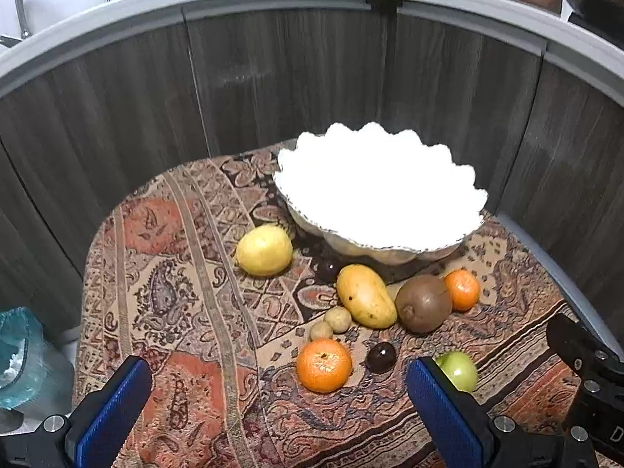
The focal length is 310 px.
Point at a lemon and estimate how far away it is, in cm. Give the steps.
Position in the image: (264, 251)
Endpoints: (238, 264), (289, 239)
Span in pixels = sqrt((289 - 238)^2 + (264 - 239)^2) = 57 px
True span ≈ 6.1 cm
Distance = focal length * true span / span in pixels = 310 * 6.1 / 57 = 33.2 cm
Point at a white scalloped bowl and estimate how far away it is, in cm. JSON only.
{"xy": [393, 199], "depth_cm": 43.1}
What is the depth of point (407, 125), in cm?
62.6
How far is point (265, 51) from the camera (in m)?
0.494
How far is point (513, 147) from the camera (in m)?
0.393
